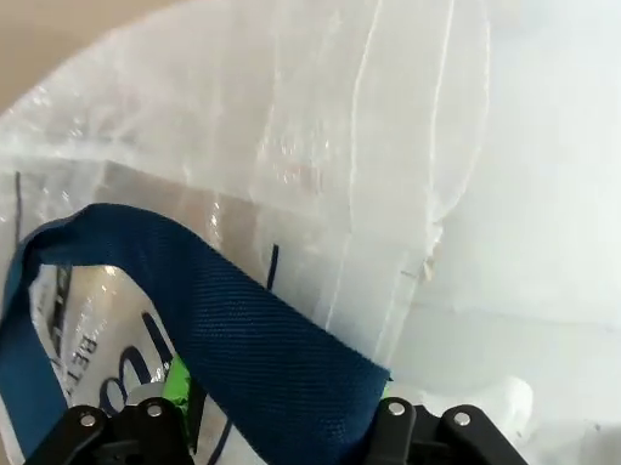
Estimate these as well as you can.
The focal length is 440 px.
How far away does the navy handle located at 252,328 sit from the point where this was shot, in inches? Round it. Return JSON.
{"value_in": 5}
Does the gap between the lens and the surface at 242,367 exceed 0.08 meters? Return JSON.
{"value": true}
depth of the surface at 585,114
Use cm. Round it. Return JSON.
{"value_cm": 78}
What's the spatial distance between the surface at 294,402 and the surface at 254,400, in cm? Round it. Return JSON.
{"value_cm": 1}
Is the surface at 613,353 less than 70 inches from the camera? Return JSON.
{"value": true}
